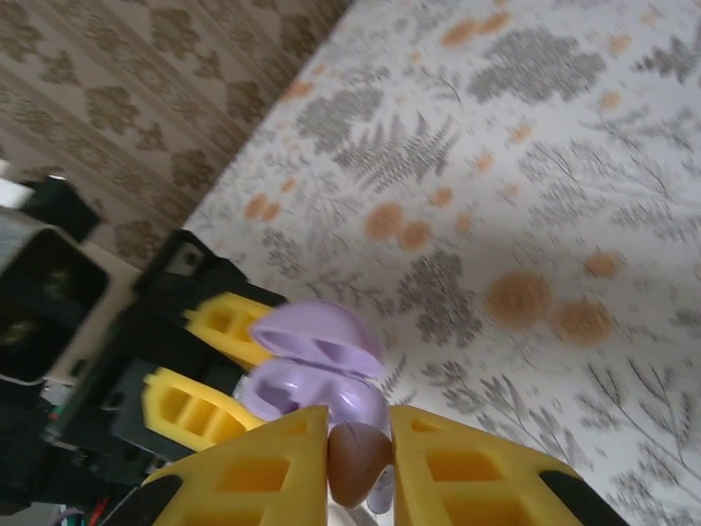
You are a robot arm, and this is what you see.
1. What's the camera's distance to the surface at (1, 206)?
12 centimeters
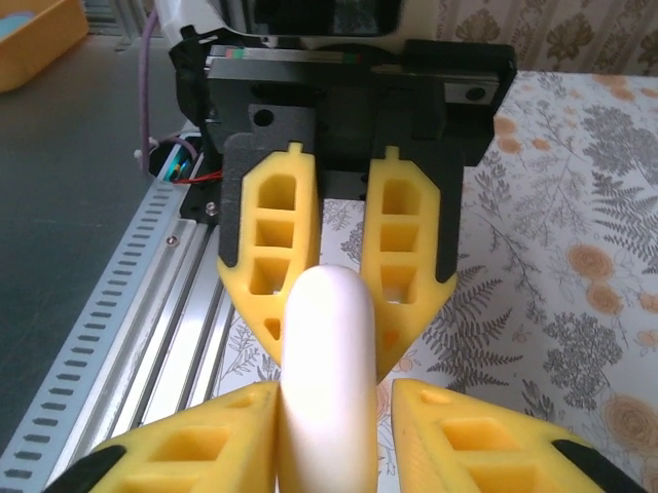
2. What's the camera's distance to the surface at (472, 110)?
13 centimeters
